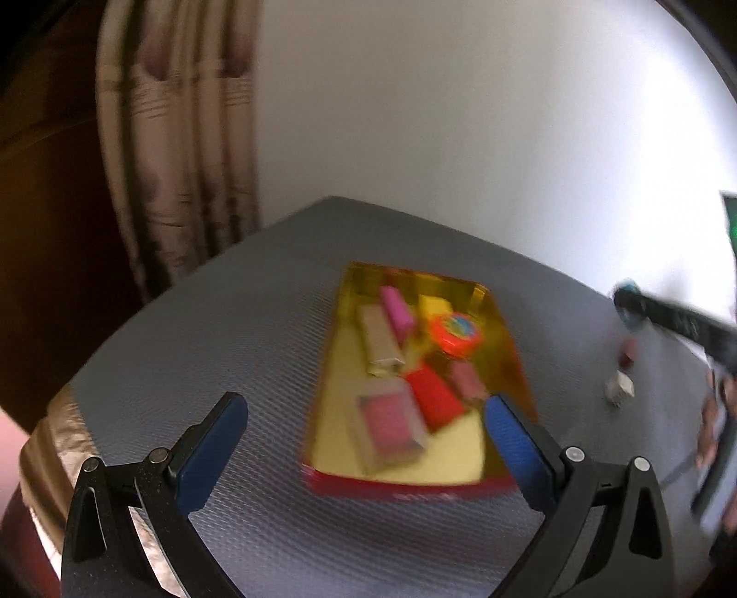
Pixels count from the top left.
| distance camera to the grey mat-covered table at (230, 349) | 26.9 centimeters. |
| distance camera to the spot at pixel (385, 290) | 31.3 centimeters. |
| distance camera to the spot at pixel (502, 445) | 8.6 centimeters. |
